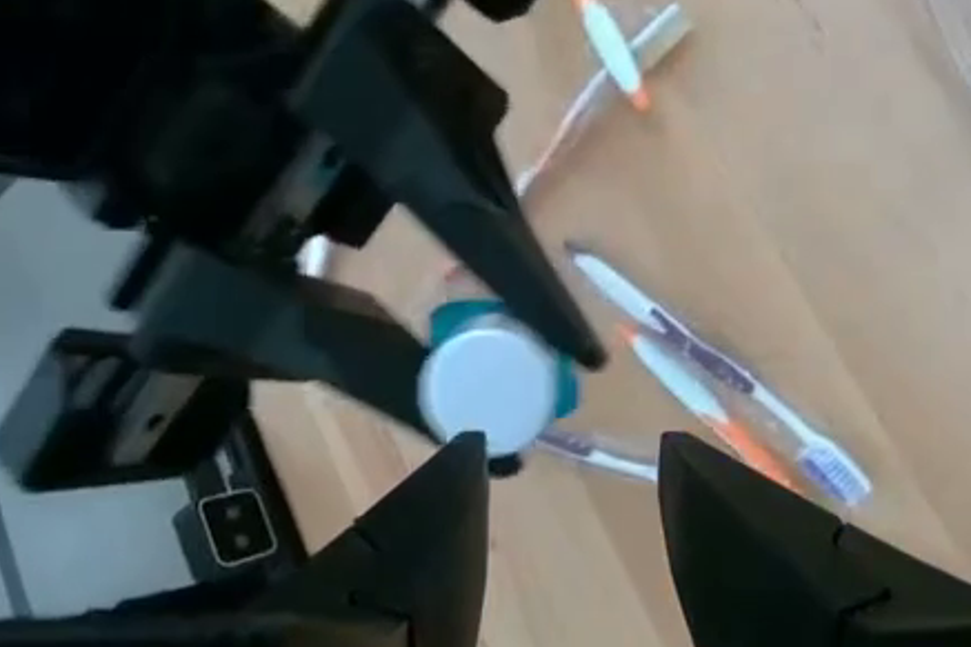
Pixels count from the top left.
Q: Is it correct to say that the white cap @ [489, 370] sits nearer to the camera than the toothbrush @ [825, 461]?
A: yes
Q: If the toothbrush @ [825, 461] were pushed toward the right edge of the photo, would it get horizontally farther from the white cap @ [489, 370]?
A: yes
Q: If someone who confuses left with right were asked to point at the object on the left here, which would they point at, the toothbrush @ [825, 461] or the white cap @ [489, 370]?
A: the toothbrush
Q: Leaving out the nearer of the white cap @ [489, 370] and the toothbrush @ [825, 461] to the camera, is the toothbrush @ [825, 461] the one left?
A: yes
